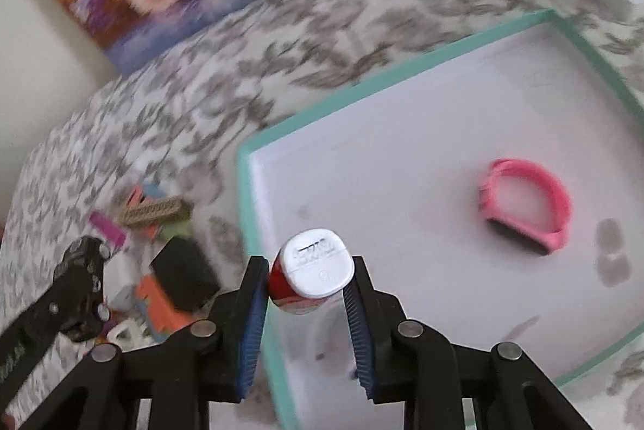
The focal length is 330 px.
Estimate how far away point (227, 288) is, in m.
0.250
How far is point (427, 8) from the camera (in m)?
0.284
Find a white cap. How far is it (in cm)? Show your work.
Pixel: (315, 259)
Edge pixels: (301, 232), (332, 294)
Size in pixels = √((332 - 301)² + (294 - 232)²) = 69 px
Real size ≈ 2.0 cm
Distance from the camera = focal length · real size / size in pixels = 330 · 2.0 / 69 = 9.6 cm
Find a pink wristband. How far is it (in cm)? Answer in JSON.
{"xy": [547, 242], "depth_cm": 14.7}
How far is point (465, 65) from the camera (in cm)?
23.3
